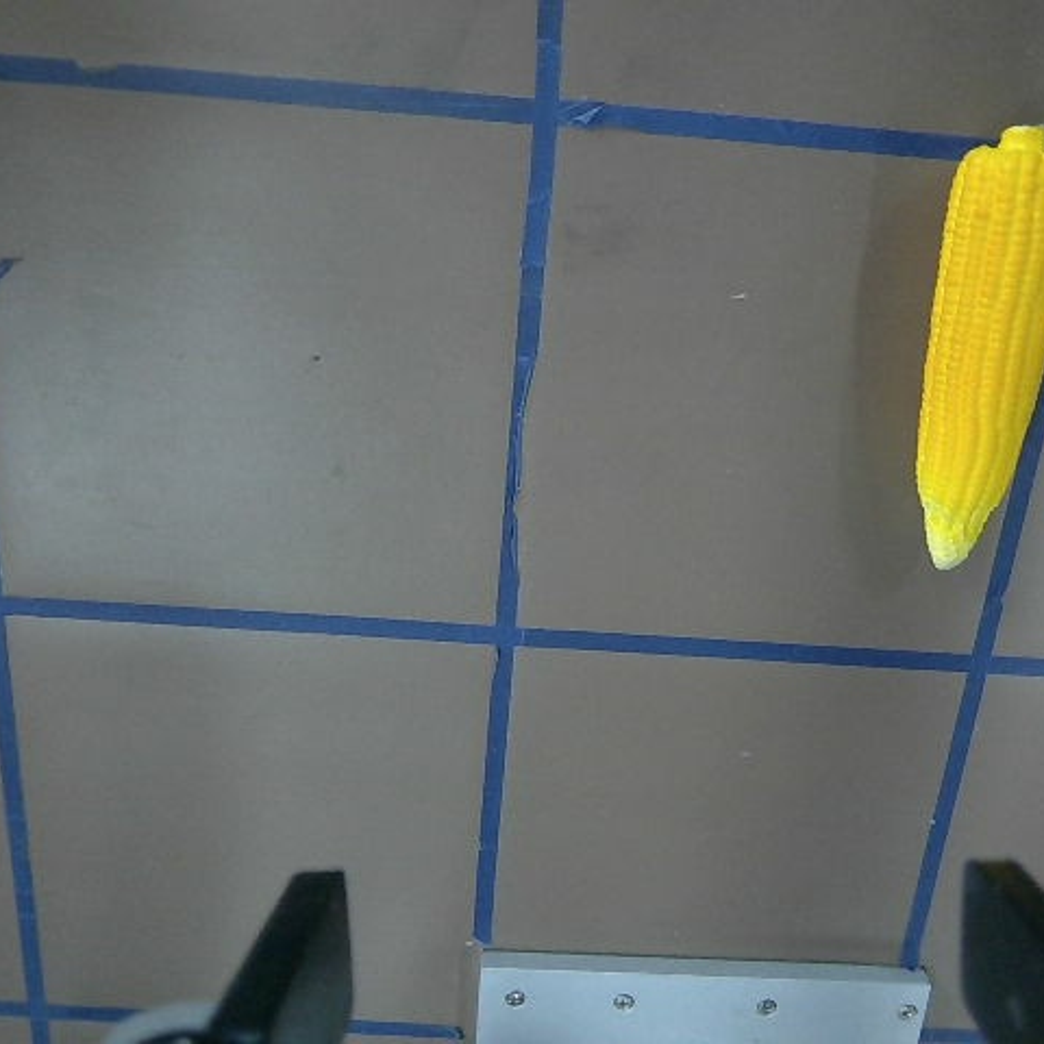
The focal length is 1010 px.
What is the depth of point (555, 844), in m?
0.527
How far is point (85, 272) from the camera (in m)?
0.428
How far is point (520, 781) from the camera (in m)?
0.515
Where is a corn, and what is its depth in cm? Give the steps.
Pixel: (1016, 190)
Endpoints: (948, 567), (1028, 127)
Size in pixels = sqrt((1028 - 948)^2 + (567 - 127)^2) = 447 px
True size: about 18.5 cm
Distance from the camera = focal length * true size / size in pixels = 1010 * 18.5 / 447 = 41.8 cm
